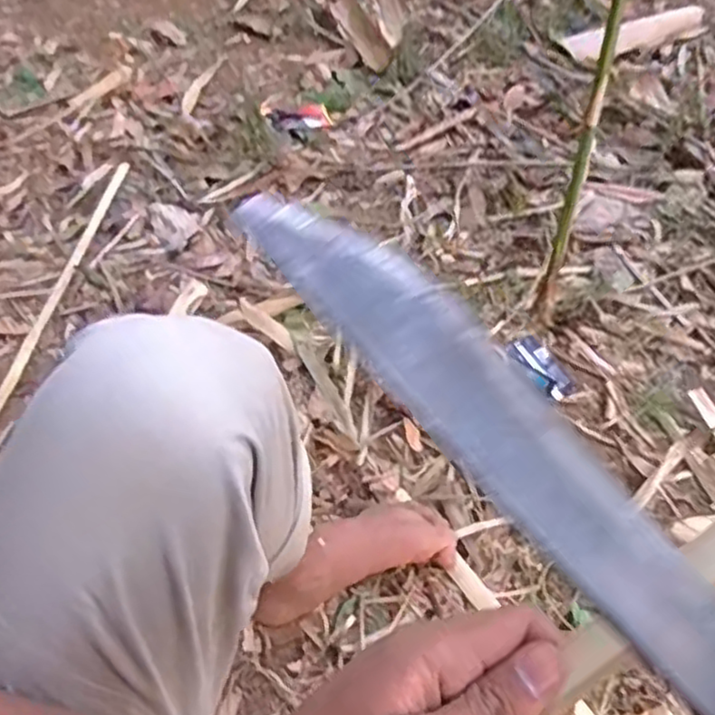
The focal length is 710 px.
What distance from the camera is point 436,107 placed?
4.464ft

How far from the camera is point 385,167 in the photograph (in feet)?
4.104

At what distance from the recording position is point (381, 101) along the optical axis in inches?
54.30

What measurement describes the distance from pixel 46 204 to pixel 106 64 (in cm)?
41.8

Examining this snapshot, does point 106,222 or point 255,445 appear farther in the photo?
point 106,222

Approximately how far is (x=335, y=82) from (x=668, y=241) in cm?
68.3

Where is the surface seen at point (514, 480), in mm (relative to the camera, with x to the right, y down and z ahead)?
(41, 32, 183)

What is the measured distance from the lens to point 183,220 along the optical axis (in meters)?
1.081

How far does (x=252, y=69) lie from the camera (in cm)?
145.6

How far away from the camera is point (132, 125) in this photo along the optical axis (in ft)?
4.312

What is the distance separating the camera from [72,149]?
4.129 ft

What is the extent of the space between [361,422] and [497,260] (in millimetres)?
391

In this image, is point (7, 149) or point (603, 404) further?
point (7, 149)

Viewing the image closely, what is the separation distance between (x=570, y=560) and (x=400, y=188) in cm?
107.4

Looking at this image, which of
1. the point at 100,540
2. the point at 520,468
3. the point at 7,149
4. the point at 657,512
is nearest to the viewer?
the point at 520,468

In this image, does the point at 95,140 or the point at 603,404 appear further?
the point at 95,140

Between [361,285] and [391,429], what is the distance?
2.093ft

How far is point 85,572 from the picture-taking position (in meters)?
0.305

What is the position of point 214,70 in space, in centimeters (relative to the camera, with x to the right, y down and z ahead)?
(-27.5, -54.6, 144.6)

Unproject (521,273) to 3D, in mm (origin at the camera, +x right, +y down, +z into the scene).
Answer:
(240, -120, 1065)

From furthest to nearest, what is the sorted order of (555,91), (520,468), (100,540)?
(555,91) → (100,540) → (520,468)

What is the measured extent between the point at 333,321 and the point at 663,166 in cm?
124.0

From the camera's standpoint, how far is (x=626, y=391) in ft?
2.935
